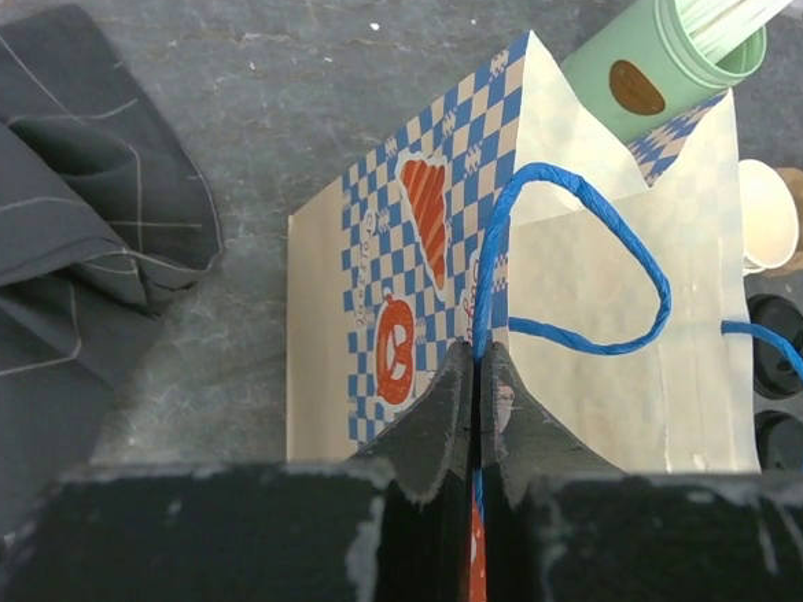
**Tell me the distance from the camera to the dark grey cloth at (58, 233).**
Looks like 27.0 cm.

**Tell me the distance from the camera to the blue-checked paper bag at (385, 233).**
Looks like 24.9 cm.

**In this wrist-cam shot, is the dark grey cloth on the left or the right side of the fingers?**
It's left for the dark grey cloth.

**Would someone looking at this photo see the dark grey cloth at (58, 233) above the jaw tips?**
Yes.

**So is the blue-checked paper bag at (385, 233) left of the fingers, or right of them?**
Left, no doubt.

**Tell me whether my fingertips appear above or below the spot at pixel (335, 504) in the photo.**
In the photo, the fingertips are above the spot at pixel (335, 504).

